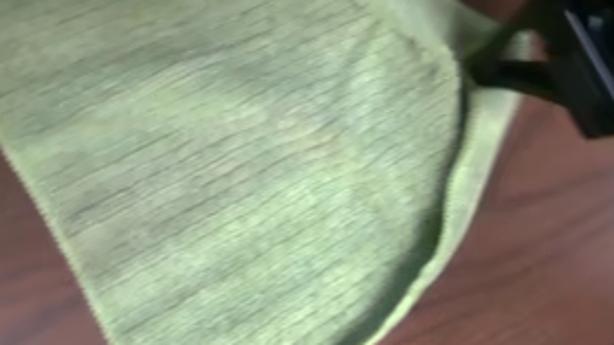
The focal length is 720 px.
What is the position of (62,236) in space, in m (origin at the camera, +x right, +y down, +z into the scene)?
(-0.112, 0.029, 0.327)

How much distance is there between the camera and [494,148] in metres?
0.419

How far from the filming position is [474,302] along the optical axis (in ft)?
1.325

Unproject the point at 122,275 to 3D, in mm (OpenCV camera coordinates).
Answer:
(-86, 47, 335)

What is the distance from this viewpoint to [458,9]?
421mm

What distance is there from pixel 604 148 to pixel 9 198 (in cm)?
34.6

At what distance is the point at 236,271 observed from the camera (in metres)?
0.355

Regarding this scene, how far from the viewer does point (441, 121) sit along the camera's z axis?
0.406m

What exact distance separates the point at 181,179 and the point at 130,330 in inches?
2.91

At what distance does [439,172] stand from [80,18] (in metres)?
0.208

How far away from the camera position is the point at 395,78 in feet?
1.310

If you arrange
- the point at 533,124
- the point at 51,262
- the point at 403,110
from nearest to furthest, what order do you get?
the point at 51,262
the point at 403,110
the point at 533,124

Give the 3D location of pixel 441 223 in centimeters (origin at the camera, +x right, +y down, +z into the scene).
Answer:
(7.2, 2.6, 39.7)

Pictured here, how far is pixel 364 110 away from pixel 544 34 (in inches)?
4.53

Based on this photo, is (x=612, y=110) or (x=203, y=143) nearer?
(x=612, y=110)

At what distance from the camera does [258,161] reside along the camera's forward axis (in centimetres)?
36.6

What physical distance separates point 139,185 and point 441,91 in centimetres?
17.8

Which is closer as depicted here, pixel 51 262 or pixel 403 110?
pixel 51 262

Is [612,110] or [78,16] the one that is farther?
[78,16]

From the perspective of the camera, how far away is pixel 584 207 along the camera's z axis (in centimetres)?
44.0

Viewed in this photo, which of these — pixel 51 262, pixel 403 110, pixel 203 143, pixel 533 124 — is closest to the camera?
pixel 51 262

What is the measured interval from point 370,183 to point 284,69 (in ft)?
0.249

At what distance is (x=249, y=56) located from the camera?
1.214ft
